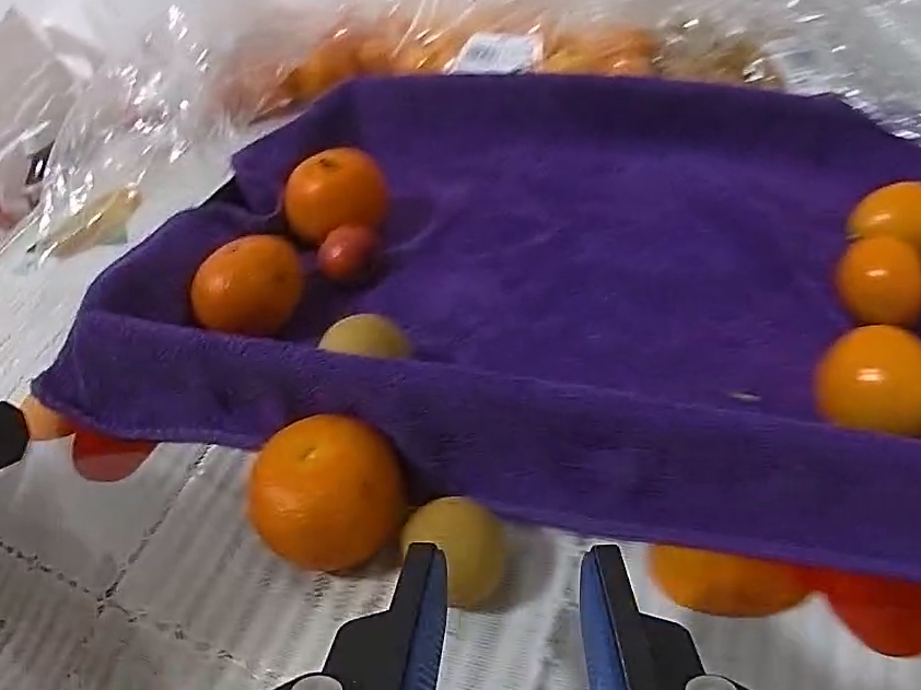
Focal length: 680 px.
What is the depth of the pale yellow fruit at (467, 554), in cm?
15.9
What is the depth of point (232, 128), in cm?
36.5
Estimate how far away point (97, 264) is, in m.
0.304
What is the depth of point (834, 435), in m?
0.134
